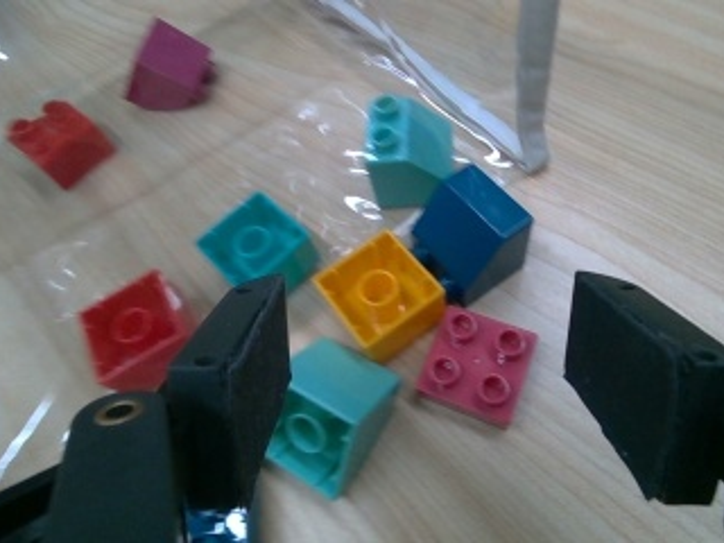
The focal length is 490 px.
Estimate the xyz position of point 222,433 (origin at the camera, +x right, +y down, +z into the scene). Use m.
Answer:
(-0.019, 0.022, 0.067)

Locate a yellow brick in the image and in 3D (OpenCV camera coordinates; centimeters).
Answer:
[381, 292], at (0.7, 0.7, 16.6)

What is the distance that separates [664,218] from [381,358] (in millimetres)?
118

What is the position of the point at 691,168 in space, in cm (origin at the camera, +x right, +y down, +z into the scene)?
(12.9, -4.0, 18.5)

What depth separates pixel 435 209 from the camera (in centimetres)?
16.8

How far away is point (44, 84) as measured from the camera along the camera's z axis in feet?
0.944

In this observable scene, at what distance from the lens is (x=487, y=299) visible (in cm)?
17.6

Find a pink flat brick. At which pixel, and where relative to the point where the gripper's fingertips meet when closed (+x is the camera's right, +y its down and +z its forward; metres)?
(478, 365), offset (0.023, 0.023, 0.044)

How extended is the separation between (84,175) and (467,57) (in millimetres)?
194

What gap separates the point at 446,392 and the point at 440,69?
16.1 centimetres

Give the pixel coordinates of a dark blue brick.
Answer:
(473, 231)

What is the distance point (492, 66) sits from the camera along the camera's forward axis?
231 millimetres

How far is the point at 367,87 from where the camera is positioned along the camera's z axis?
9.37 inches

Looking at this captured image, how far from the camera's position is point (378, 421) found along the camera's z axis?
0.497 ft

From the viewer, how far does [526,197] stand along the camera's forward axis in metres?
0.193

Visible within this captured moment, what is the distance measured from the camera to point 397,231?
0.643 feet

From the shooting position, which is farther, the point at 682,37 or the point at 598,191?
the point at 682,37

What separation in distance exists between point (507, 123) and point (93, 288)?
0.625 feet

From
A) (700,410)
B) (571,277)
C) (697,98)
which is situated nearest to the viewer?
(700,410)

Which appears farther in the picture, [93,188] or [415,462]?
[93,188]
